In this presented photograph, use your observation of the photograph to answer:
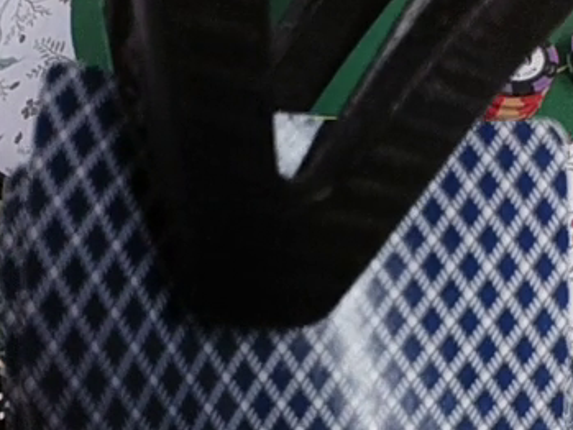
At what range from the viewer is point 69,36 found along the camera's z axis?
378mm

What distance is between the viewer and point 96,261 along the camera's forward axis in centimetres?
4.7

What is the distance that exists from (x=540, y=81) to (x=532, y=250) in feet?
0.643

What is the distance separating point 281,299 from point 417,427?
0.76 inches

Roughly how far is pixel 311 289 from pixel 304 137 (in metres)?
0.014

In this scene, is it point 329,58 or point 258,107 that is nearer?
point 258,107

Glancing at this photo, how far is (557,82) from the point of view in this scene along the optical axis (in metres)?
0.249

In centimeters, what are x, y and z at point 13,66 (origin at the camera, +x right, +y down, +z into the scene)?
(-21.0, -11.4, 38.7)

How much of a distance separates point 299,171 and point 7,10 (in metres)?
0.483

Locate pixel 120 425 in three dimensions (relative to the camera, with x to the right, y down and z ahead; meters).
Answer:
(-0.015, 0.018, 0.046)

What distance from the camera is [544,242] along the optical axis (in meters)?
0.054

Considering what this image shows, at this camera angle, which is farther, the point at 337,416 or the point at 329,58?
the point at 329,58

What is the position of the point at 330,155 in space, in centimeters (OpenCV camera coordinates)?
(0.4, -0.5, 5.1)

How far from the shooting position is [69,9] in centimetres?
39.3

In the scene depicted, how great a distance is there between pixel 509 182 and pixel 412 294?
0.050 ft

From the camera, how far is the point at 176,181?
4.6 cm

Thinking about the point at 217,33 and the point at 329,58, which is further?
the point at 329,58

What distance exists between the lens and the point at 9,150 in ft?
1.145

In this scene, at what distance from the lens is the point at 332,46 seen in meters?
0.093

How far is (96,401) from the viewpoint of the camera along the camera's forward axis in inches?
1.79
